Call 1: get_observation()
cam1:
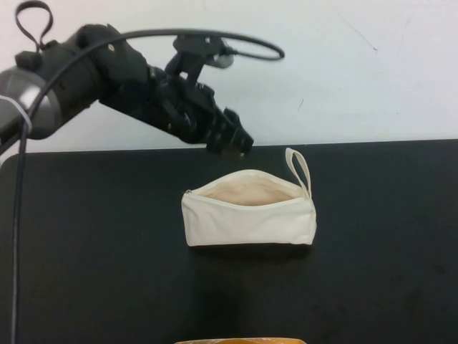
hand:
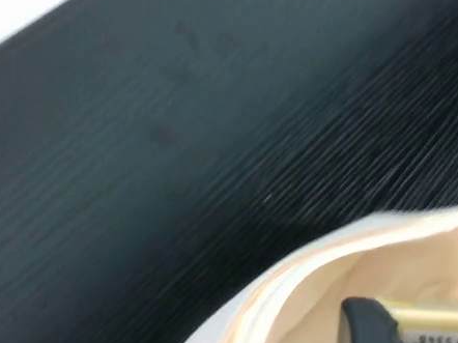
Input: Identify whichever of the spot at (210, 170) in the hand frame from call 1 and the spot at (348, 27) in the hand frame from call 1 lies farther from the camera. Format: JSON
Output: {"result": "spot at (348, 27) in the hand frame from call 1"}
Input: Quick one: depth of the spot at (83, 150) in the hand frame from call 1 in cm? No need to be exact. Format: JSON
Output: {"result_cm": 32}
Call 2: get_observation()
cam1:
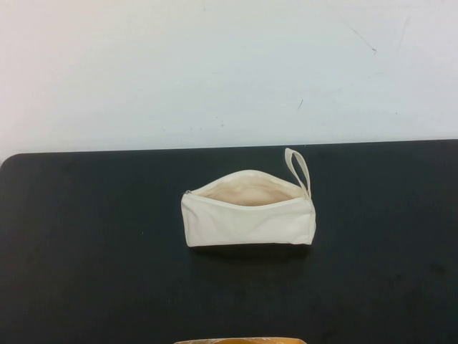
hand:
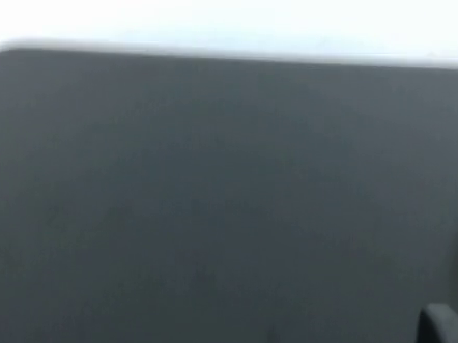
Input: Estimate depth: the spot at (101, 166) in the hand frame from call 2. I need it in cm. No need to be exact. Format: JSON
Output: {"result_cm": 43}
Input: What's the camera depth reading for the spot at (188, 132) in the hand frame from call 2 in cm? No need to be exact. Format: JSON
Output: {"result_cm": 47}
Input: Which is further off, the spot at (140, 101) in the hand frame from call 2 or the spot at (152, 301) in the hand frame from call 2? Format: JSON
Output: {"result": "spot at (140, 101) in the hand frame from call 2"}
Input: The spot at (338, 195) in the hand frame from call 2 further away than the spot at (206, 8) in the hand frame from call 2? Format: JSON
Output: {"result": false}
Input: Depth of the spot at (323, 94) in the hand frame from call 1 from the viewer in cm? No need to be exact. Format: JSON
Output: {"result_cm": 36}
